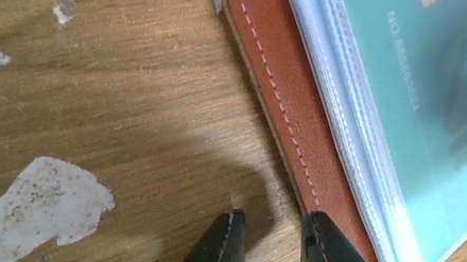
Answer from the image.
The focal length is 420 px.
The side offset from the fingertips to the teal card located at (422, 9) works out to 4 cm to the right.
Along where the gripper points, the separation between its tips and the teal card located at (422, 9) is 3 cm.
